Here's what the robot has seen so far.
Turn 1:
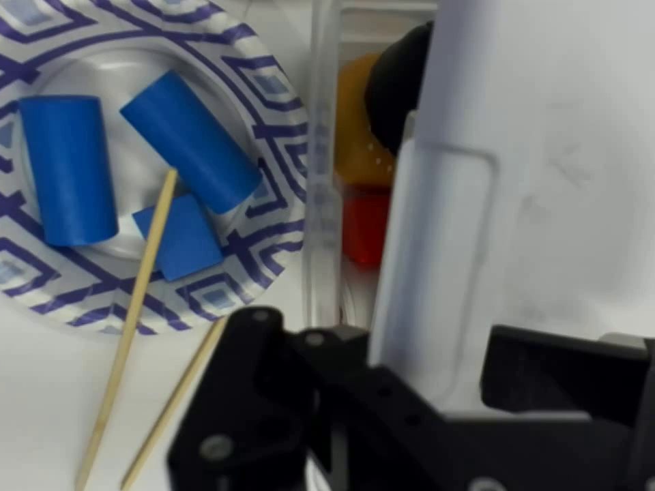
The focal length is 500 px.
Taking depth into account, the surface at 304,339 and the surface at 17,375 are 220mm apart.
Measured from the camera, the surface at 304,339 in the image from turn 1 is 122mm away.
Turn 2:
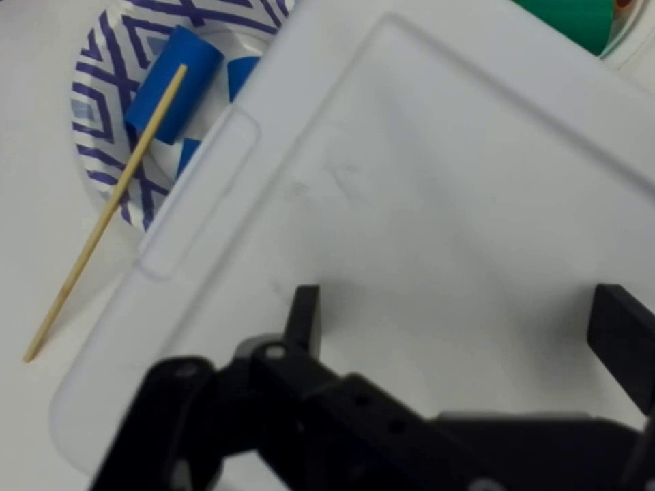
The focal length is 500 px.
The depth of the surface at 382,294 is 162mm.
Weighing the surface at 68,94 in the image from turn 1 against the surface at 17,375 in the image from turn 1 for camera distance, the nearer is the surface at 68,94 in the image from turn 1.
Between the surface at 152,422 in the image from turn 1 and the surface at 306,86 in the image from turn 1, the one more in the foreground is the surface at 306,86 in the image from turn 1.
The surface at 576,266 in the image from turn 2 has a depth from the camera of 152mm.
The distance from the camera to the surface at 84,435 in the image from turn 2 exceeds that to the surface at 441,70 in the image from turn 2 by 26mm.
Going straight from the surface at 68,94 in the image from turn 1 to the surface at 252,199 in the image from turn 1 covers 93mm.
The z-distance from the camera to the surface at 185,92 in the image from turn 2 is 285mm.
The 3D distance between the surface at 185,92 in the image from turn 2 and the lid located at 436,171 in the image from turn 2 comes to 185mm.
